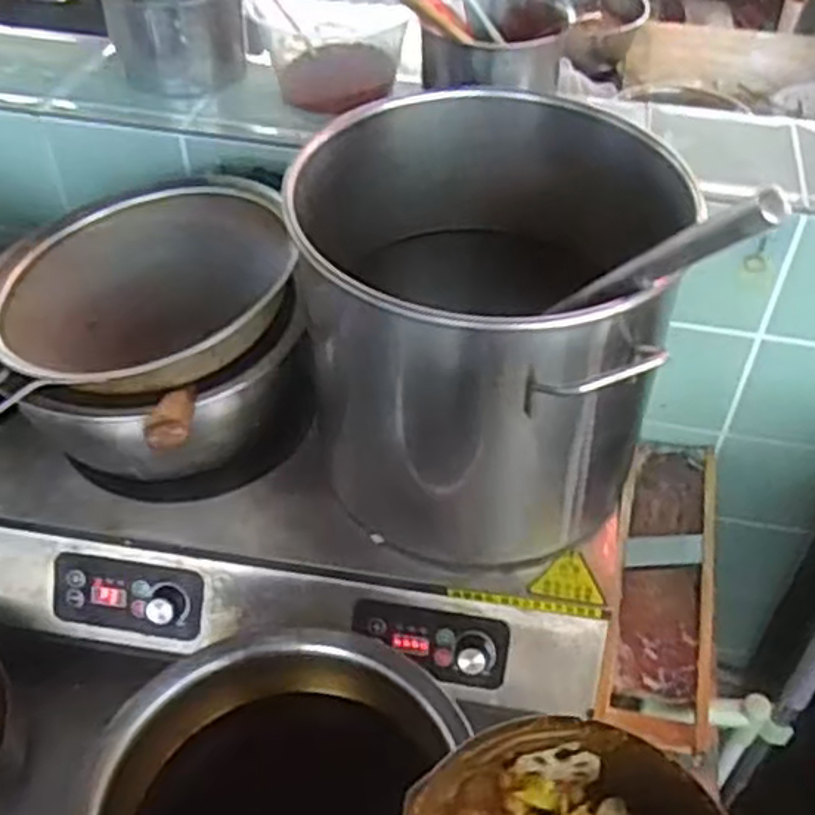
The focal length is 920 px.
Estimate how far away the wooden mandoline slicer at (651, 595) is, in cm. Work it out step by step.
Opposite edges: (657, 445), (657, 745)
Physical span ≈ 30.9 cm
Span in pixels = 745 - 445 = 300 px
Depth = focal length · physical span / span in pixels = 920 · 30.9 / 300 = 94.8 cm
